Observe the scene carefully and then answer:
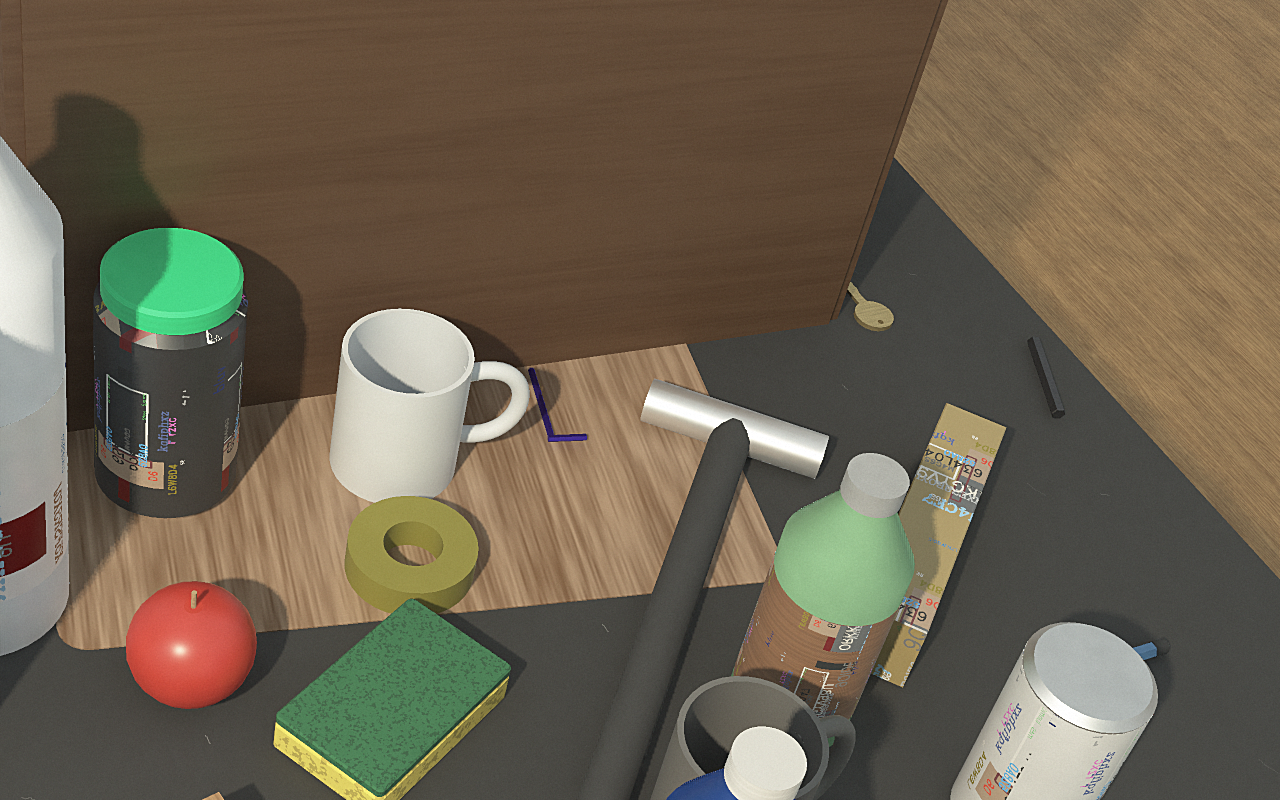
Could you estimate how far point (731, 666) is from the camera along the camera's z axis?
998 mm

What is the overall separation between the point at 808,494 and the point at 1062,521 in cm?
16.0

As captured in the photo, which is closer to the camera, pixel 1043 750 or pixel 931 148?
pixel 1043 750

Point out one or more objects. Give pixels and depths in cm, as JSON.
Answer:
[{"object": "mug", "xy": [742, 711], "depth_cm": 87.1}, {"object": "key", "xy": [870, 312], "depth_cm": 124.2}]

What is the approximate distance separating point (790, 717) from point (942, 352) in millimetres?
431

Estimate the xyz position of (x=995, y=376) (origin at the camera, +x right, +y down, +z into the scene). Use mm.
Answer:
(233, -15, 1224)

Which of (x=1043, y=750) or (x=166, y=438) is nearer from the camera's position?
(x=1043, y=750)

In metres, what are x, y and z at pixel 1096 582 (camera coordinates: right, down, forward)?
(0.269, 0.108, 1.100)

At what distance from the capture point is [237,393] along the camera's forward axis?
0.97m

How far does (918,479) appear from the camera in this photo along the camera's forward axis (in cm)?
106.6

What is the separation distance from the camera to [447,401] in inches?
39.12

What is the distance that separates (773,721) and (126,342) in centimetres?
36.2

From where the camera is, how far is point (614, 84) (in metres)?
1.01

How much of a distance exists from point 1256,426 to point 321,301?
160.2 centimetres

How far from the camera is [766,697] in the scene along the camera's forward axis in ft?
2.83

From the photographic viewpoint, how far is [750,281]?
116.9cm

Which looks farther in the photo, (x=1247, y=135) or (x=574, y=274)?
(x=1247, y=135)

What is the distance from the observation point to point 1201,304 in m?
2.50
